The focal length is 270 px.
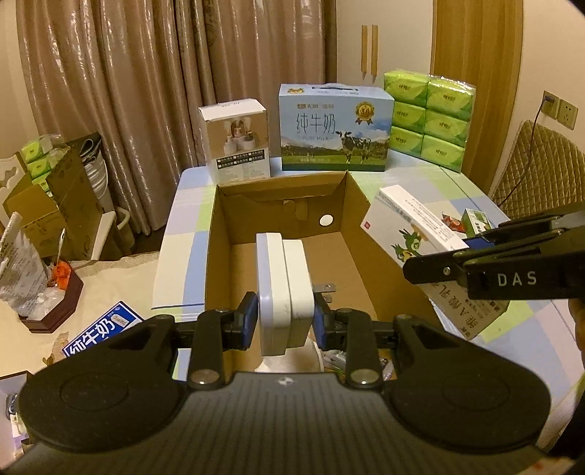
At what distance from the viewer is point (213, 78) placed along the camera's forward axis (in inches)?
49.29

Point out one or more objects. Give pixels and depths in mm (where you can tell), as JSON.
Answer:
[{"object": "medicine box", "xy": [409, 227], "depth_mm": 178}, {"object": "open cardboard box", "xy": [216, 249]}, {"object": "blue milk carton case", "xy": [335, 128], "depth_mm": 609}, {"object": "white plug adapter", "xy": [283, 292], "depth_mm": 128}, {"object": "white product box", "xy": [238, 139], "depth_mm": 550}]

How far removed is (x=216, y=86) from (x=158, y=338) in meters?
1.49

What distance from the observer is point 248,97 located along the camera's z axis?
4.448 feet

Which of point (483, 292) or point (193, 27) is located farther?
point (193, 27)

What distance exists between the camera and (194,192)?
626 mm

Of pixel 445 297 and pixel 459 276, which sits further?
pixel 445 297

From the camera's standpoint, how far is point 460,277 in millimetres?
133

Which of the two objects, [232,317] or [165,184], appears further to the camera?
[165,184]

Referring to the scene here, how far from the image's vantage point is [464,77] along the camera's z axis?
643 mm

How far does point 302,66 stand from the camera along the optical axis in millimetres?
1314

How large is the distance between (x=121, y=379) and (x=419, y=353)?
3.20 inches

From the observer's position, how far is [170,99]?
126.6 cm

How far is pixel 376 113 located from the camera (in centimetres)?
57.6

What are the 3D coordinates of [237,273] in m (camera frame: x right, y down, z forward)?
(-0.078, 0.067, 0.440)

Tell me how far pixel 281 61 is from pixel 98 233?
127.0 centimetres

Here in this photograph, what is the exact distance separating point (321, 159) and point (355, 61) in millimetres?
769

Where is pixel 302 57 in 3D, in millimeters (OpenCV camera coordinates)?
(95, -961, 1278)
